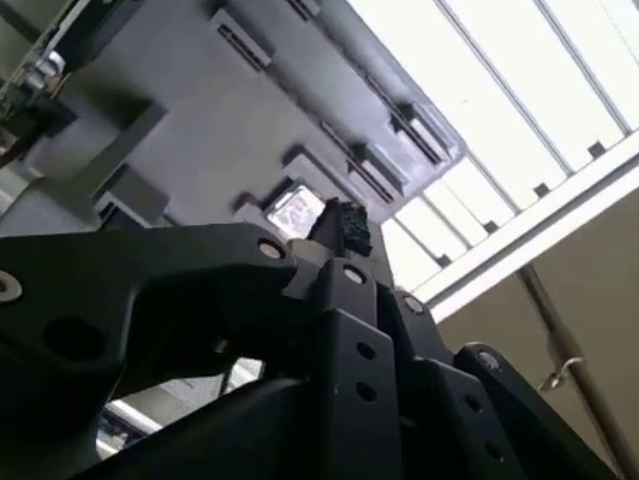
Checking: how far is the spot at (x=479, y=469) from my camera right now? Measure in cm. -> Around 7.4 cm
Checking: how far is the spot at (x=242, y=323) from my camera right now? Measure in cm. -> Around 10.6 cm
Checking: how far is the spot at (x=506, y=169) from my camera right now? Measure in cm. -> Around 35.5 cm
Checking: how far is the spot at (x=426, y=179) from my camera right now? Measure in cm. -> Around 35.0 cm
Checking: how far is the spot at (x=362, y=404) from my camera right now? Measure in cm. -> Around 7.8 cm
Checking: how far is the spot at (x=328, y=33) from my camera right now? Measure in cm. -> Around 31.0 cm
